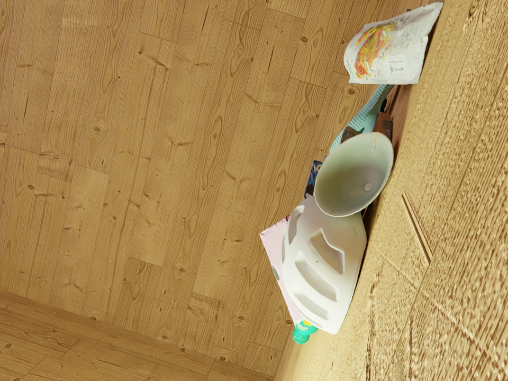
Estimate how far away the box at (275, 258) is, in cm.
110.9
